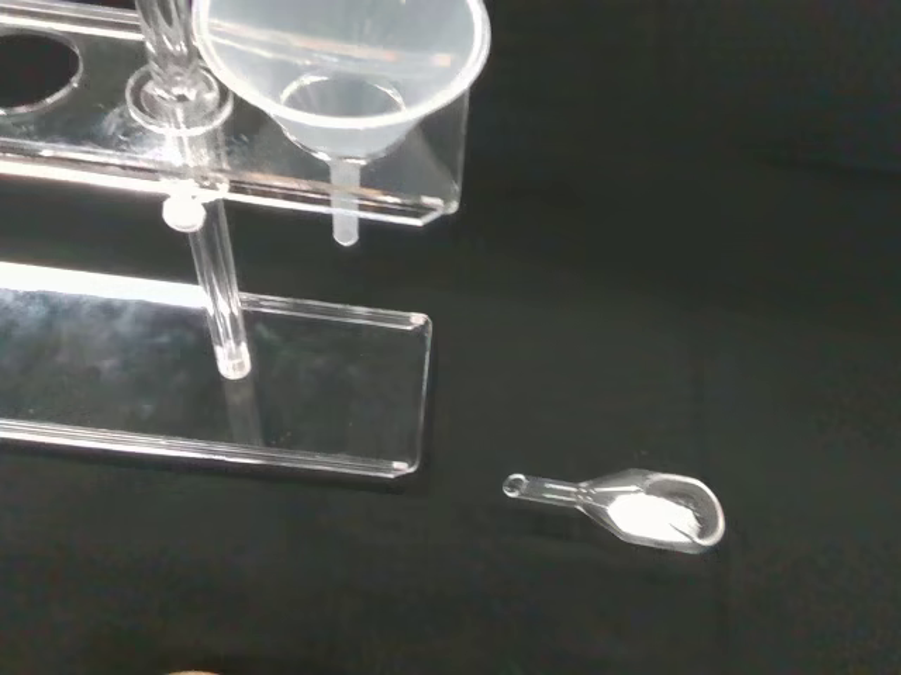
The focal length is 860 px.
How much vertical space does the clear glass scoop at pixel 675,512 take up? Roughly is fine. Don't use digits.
seventeen millimetres

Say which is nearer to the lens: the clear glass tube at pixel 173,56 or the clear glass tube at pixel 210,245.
the clear glass tube at pixel 173,56

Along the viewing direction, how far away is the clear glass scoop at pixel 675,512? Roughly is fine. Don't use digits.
four hundred twenty-four millimetres

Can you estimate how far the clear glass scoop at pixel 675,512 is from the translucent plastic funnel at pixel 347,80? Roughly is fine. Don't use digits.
two hundred sixty millimetres

